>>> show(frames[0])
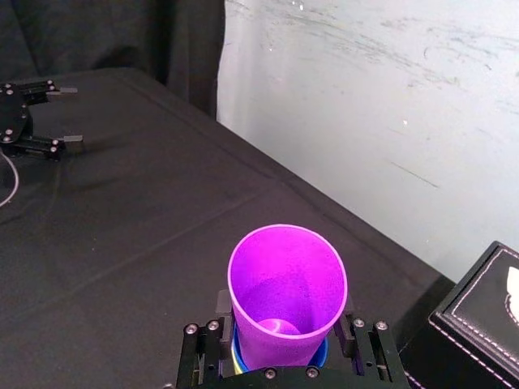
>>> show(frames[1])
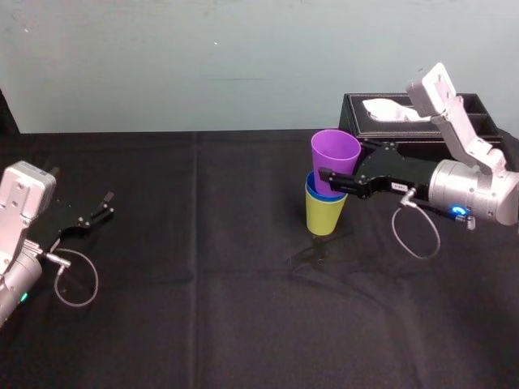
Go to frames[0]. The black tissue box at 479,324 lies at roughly 9.0 in from the camera.
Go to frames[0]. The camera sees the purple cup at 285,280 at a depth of 7.4 in.
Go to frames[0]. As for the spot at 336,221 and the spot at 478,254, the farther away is the spot at 478,254.
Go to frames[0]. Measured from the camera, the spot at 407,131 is 24.1 in away.
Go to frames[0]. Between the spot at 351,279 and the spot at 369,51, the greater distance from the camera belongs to the spot at 369,51.
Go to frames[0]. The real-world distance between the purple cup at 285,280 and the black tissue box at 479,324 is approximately 6.1 in.
